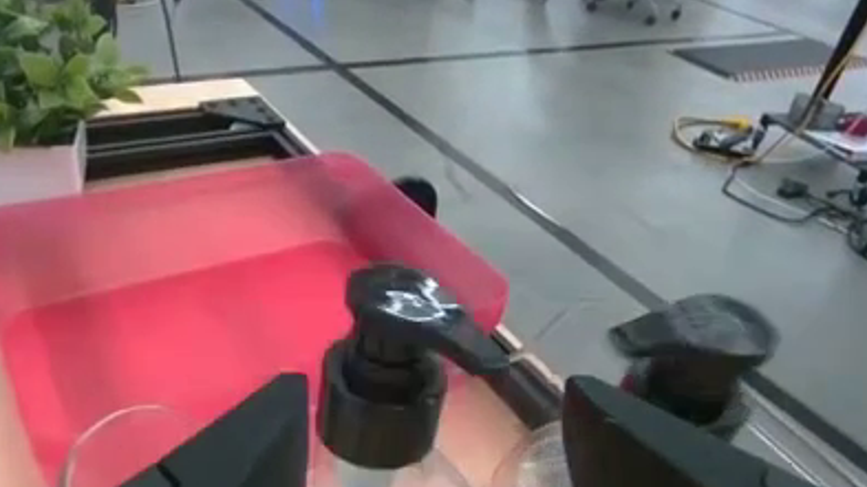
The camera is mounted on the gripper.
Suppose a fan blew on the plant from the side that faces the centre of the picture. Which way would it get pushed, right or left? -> left
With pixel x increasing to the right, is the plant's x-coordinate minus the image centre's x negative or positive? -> negative
